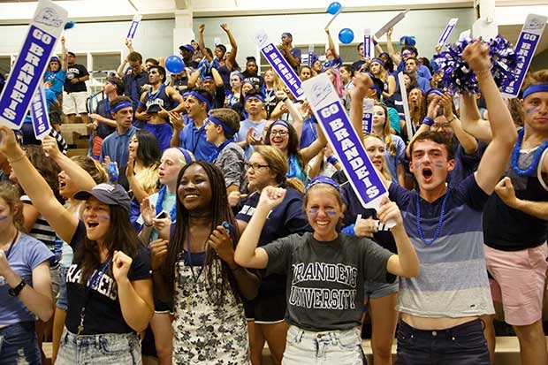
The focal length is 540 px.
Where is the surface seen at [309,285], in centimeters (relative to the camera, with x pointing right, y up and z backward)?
(17, -48, -253)

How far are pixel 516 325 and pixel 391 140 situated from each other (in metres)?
2.25

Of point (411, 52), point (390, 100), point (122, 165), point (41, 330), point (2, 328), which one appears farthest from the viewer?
point (411, 52)

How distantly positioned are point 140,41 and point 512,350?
14542 millimetres

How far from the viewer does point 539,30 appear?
3.19 m

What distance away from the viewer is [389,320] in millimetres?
3143

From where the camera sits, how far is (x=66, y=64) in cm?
1011

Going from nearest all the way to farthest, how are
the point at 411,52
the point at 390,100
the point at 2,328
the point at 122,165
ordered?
the point at 2,328
the point at 122,165
the point at 390,100
the point at 411,52

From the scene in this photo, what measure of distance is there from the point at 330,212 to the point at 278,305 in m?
0.77

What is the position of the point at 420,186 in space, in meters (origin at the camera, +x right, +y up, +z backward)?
(0.70, -0.02, -2.58)

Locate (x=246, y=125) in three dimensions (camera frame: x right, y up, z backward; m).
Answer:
(-0.30, 0.61, -5.87)

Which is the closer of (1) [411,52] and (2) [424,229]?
(2) [424,229]

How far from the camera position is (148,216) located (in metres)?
3.00

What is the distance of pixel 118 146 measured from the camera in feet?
18.4

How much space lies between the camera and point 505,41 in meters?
2.64

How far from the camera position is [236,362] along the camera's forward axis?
260 cm

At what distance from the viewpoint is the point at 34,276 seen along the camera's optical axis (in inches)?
110

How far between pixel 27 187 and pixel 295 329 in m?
1.50

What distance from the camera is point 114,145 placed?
5637mm

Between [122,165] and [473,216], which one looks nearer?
[473,216]

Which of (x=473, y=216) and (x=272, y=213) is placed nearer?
(x=473, y=216)

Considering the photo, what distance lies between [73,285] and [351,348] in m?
1.35

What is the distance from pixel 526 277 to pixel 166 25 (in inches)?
575
